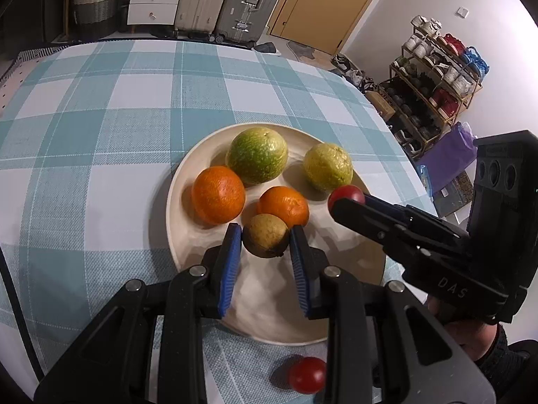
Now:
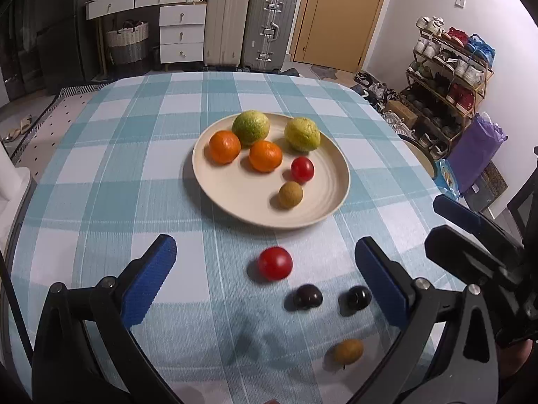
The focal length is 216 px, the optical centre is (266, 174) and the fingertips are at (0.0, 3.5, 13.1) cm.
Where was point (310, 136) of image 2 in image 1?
[345, 178]
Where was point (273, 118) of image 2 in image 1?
[286, 136]
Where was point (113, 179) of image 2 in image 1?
[43, 245]
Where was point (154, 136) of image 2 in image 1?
[98, 154]
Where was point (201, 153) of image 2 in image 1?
[178, 203]
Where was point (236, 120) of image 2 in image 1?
[237, 143]
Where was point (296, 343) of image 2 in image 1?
out of view
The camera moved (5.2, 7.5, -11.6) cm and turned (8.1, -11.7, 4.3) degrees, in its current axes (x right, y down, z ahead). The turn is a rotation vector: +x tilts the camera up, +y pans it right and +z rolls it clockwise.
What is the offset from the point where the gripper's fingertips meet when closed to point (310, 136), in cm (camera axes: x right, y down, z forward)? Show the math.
Same point in image 1: (345, 178)
Lens distortion: small
Corrected for the turn = (345, 178) rotated by (-8.1, 11.7, -4.3) degrees = (403, 203)
Parallax in x = 403 - 310 = 93 px
Pixels from centre = 403 - 266 = 137 px
Depth = (focal length * move right - pixels from centre * move ahead) / parallax = (216 * 5.2 - 137 * (-11.6)) / 93 = (1123.2 - (-1589.2)) / 93 = 2712.4 / 93 = 29.2 cm
Right of the camera ~ 6.1 cm
Down from the camera ~ -5.3 cm
Offset = (right, down, depth) - fingertips = (6.1, -5.3, 29.2) - (0.0, 3.5, 13.1) = (6.1, -8.8, 16.1) cm
Between the fingers? no
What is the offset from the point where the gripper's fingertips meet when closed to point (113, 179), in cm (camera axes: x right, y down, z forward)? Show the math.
Same point in image 1: (43, 245)
Lens distortion: too large to triangulate
Estimated depth ~ 22.7 cm
Right of the camera ~ -19.8 cm
Down from the camera ~ 0.7 cm
Offset = (right, down, depth) - fingertips = (-19.8, 0.7, 22.7) - (0.0, 3.5, 13.1) = (-19.8, -2.8, 9.6) cm
Between the fingers? no
